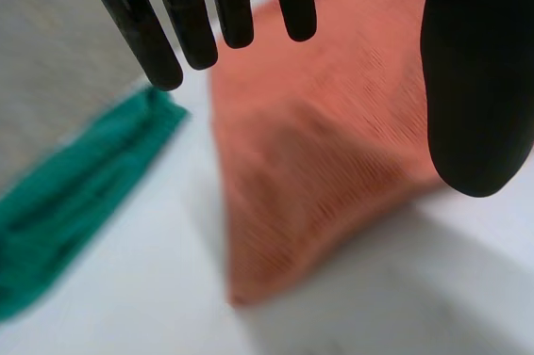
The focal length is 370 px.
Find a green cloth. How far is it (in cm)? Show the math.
Pixel: (59, 203)
Edge pixels: (35, 169), (102, 225)
Span in the image = √((102 − 35)² + (225 − 169)²) = 87 px
Physical span ≈ 6.4 cm
Depth = focal length × physical span / span in the image = 370 × 6.4 / 87 = 27.2 cm
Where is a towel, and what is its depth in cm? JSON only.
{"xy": [314, 128], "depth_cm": 22.7}
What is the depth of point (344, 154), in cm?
20.0
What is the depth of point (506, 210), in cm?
13.8
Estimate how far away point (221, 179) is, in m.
0.241
